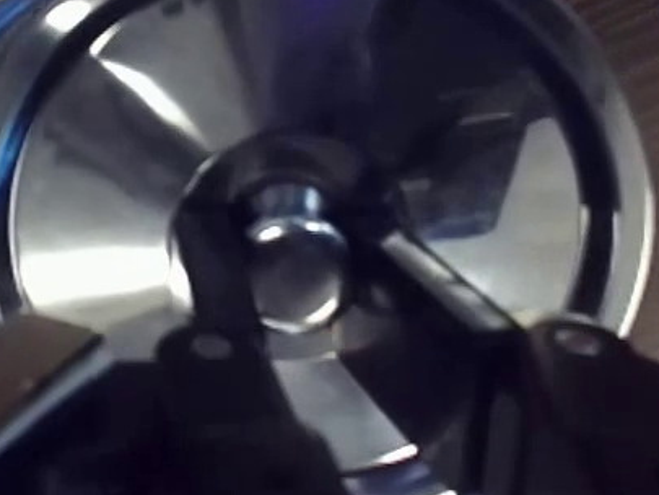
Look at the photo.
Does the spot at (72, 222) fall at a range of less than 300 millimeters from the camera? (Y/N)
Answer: Y.
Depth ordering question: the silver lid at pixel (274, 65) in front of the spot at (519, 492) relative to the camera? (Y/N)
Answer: N.
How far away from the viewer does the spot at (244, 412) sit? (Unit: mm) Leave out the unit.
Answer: 112
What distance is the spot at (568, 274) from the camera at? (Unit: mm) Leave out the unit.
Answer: 189
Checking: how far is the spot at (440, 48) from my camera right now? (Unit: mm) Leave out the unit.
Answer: 173
